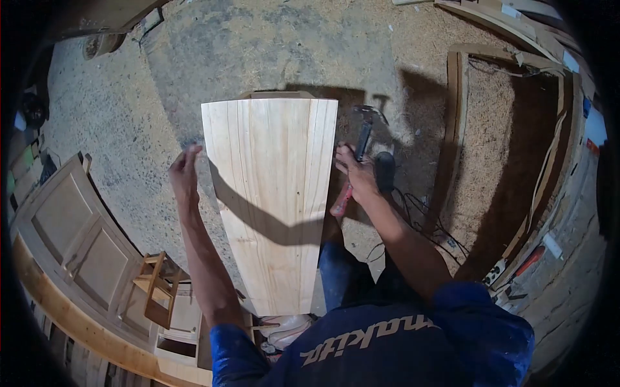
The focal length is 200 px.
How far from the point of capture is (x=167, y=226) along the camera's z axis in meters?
1.076

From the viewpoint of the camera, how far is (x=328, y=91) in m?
0.786

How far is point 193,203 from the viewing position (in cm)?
37.3

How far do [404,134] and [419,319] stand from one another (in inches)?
36.79

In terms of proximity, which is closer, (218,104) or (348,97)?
(218,104)

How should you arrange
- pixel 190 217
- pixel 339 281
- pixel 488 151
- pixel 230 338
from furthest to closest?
pixel 488 151
pixel 339 281
pixel 190 217
pixel 230 338

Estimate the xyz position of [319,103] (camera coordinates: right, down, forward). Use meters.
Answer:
(0.019, -0.185, 0.394)

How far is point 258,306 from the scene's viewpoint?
2.923 ft

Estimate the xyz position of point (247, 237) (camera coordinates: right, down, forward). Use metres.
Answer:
(-0.192, 0.145, 0.583)

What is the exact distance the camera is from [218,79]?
68.6cm

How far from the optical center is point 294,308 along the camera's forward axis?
936 mm

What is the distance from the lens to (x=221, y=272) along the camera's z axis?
35.4 cm

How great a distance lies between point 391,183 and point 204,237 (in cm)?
92.0

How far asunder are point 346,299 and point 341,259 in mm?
151

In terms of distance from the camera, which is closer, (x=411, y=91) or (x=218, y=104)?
(x=218, y=104)

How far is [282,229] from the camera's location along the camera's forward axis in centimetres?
58.1

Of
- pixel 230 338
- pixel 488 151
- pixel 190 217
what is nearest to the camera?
pixel 230 338

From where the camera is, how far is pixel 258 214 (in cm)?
53.9

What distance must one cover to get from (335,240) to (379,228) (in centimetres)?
38.8

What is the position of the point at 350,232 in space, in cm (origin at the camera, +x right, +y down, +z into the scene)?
(27.2, 28.2, 129.8)

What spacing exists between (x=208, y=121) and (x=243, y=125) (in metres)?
0.083

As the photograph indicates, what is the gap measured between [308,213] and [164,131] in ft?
2.757

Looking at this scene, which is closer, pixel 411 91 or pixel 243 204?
pixel 243 204
